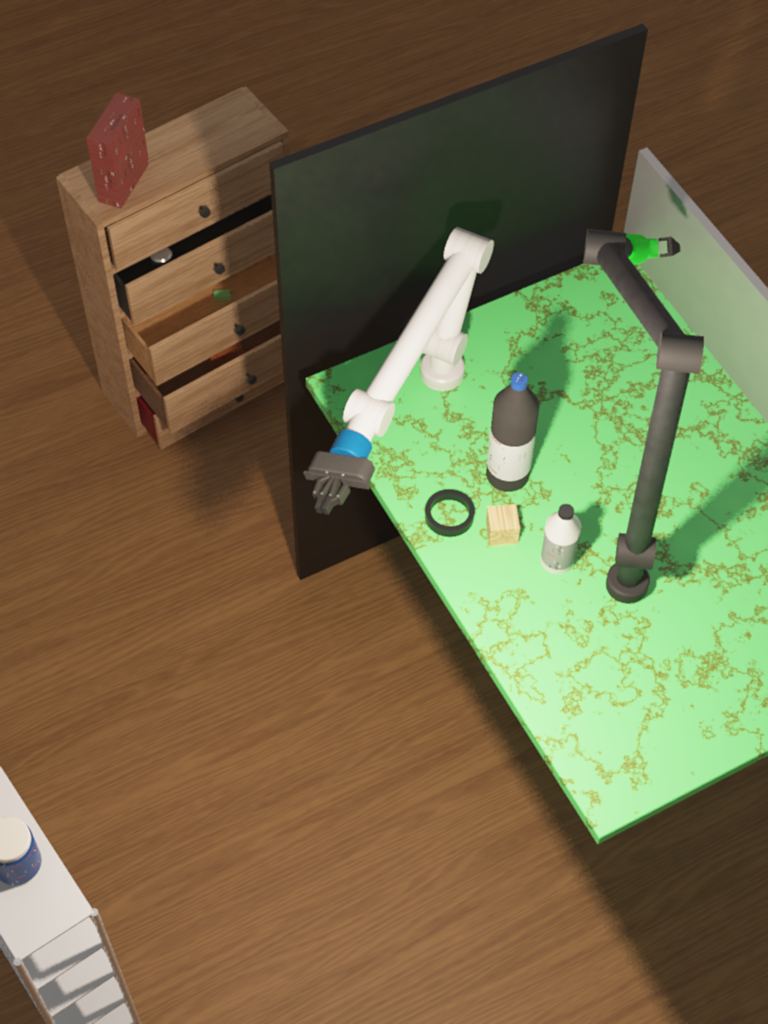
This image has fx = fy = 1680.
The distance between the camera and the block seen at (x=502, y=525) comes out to 3.25 m.
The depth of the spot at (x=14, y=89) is 5.29 m.
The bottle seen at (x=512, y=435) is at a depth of 3.20 m.
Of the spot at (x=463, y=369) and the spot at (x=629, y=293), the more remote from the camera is the spot at (x=463, y=369).
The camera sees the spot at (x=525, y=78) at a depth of 3.24 m.
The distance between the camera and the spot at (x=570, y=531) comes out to 3.15 m.
